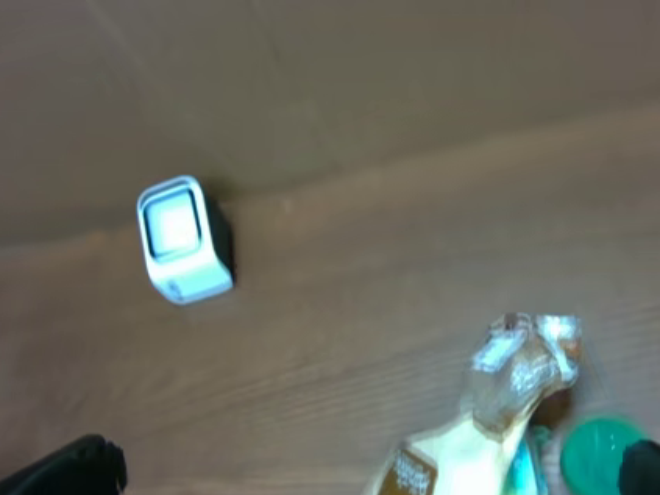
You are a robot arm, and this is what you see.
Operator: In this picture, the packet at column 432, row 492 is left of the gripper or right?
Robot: Right
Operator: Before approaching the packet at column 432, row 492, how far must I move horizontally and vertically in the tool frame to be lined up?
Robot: Right: 35 mm, down: 213 mm
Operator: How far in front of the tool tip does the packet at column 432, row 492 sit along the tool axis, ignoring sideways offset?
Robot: Roughly 189 mm
